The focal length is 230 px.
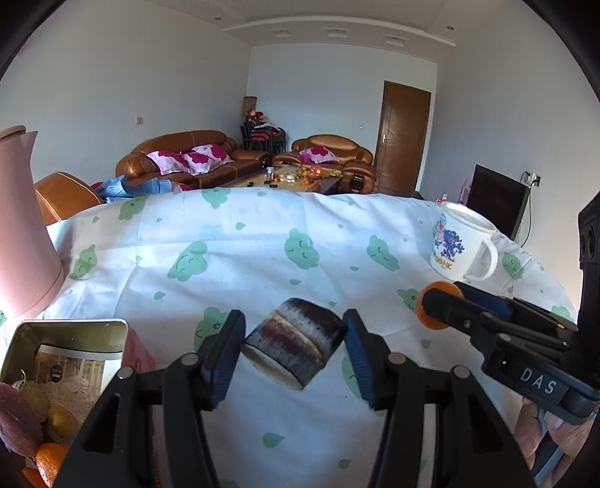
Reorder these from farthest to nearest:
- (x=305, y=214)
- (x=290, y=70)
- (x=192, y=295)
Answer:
1. (x=290, y=70)
2. (x=305, y=214)
3. (x=192, y=295)

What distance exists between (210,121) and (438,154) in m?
3.668

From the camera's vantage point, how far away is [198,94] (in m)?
2.569

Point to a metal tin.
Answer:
(71, 349)

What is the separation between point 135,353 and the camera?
11.7 cm

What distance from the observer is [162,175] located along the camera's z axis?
1835 millimetres

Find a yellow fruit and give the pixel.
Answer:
(64, 420)

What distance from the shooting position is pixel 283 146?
3890mm

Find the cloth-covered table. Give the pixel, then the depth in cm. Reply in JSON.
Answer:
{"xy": [225, 270], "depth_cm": 25.8}

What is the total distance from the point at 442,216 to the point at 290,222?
224mm

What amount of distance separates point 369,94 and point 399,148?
44.46 inches

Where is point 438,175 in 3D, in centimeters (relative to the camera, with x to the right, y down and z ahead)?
(219.8, -123.8, 280.9)

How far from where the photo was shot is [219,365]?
0.250 ft

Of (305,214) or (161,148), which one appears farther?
(161,148)

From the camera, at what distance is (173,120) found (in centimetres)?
237.8

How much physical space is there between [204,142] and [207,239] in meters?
3.124

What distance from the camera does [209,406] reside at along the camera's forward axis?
0.063 metres

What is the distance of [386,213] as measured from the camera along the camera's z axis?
13.84 inches

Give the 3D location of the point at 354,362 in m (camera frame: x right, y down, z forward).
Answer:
(0.027, 0.047, 0.092)

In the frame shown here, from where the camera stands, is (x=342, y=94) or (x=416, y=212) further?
(x=342, y=94)
